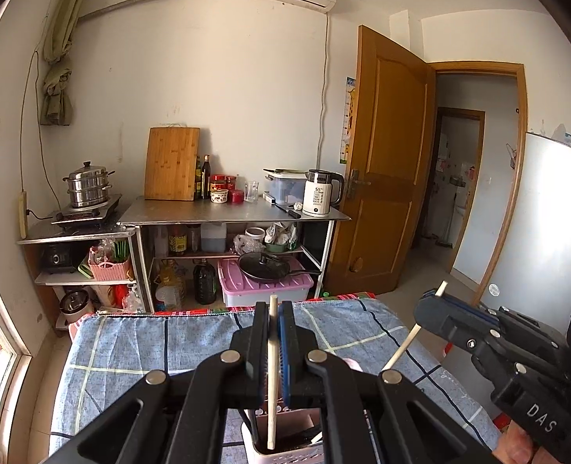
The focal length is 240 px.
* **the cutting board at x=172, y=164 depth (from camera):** 1.25 meters.
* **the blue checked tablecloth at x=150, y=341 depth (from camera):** 0.39 meters.
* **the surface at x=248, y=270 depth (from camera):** 1.29 meters.
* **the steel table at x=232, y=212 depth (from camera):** 1.21 meters.
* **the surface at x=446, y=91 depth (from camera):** 2.18 meters.
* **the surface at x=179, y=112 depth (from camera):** 1.20 meters.
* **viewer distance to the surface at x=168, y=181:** 1.26 meters.
